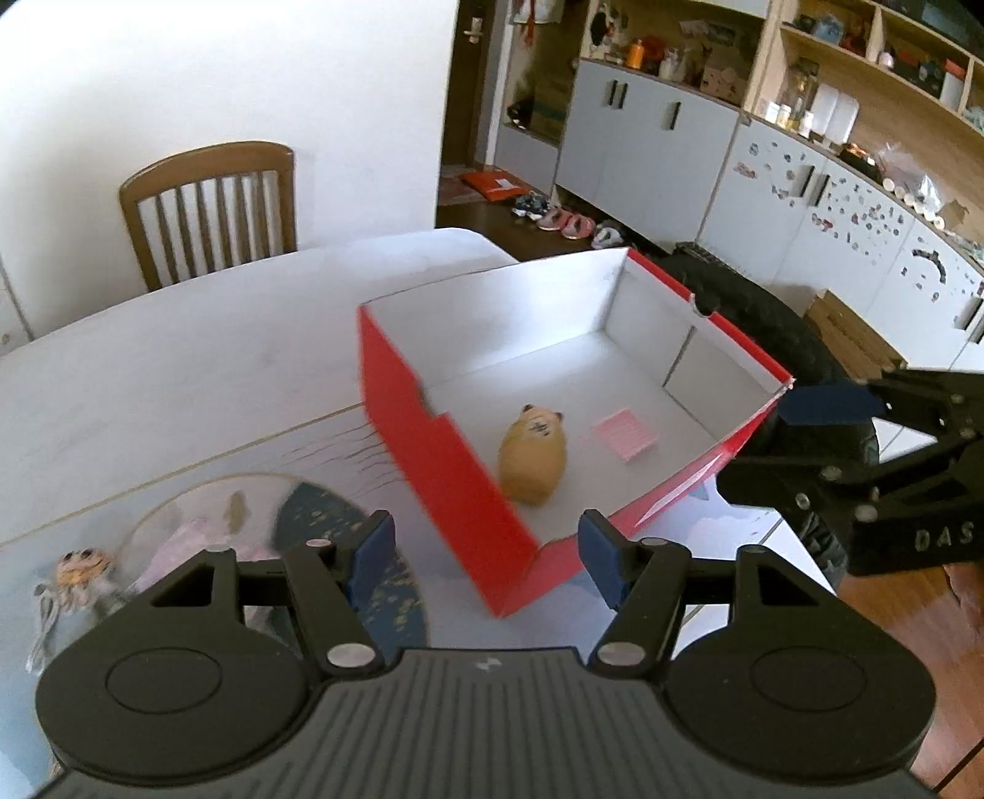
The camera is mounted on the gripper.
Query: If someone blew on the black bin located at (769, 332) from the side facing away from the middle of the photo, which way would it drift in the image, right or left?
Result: left
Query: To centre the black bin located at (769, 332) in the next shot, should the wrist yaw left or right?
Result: right
